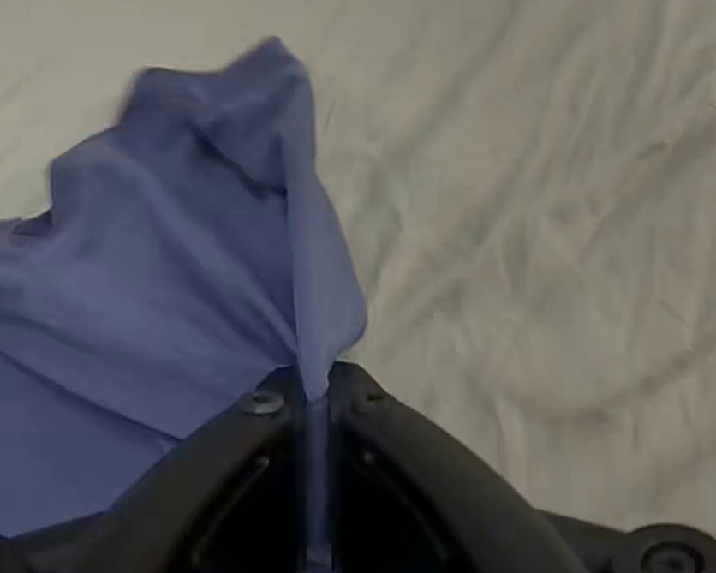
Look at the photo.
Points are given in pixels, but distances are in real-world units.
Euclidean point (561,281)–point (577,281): 0.7 cm
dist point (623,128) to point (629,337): 10.8 cm
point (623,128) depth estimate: 21.7 cm
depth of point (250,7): 28.7 cm
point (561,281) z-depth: 19.7 cm
